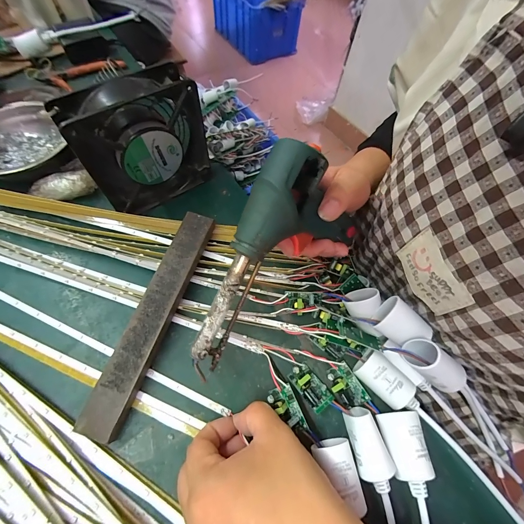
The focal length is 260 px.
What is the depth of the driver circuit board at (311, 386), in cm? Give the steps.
Endpoints: (294, 366), (327, 407)
True span ≈ 4.4 cm
Apparent span = sqrt((327 - 294)^2 + (407 - 366)^2) = 53 px
Distance = focal length * true span / apparent span = 260 * 4.4 / 53 = 21.6 cm
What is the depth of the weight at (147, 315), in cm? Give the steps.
Endpoints: (203, 216), (91, 439)
True span ≈ 22.5 cm
Apparent span = sqrt((203 - 91)^2 + (439 - 216)^2) = 250 px
Distance = focal length * true span / apparent span = 260 * 22.5 / 250 = 23.4 cm
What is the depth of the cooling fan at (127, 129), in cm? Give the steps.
Endpoints: (60, 133), (197, 85)
True span ≈ 14.8 cm
Apparent span = sqrt((197 - 60)^2 + (133 - 85)^2) = 145 px
Distance = focal length * true span / apparent span = 260 * 14.8 / 145 = 26.5 cm
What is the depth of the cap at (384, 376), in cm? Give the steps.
Endpoints: (361, 357), (410, 404)
True span ≈ 5.7 cm
Apparent span = sqrt((410 - 361)^2 + (404 - 357)^2) = 68 px
Distance = focal length * true span / apparent span = 260 * 5.7 / 68 = 21.8 cm
